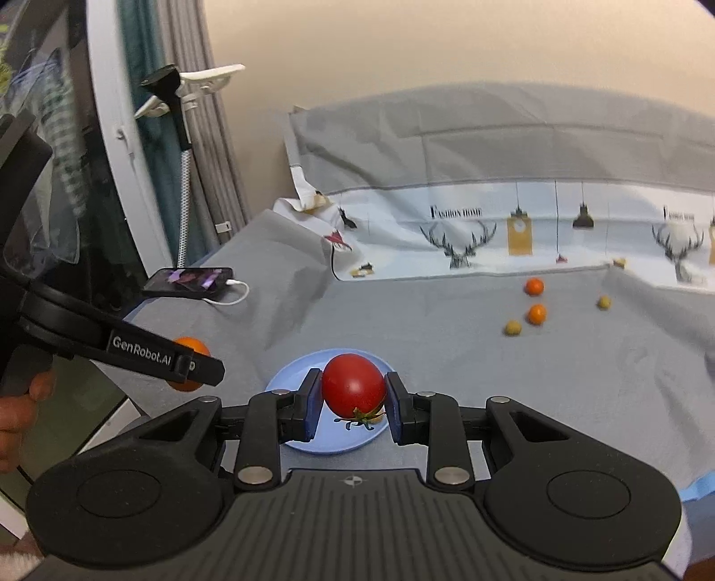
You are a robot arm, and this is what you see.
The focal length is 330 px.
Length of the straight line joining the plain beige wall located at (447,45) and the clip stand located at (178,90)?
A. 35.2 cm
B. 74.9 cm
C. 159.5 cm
B.
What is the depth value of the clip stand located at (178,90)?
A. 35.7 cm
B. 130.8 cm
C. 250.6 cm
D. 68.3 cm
D.
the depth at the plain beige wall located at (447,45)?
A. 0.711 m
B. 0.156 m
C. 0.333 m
A.
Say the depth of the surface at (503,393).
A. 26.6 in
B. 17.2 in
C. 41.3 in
B.
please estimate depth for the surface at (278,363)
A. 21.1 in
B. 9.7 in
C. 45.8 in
A.
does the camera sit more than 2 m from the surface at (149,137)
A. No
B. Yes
A.
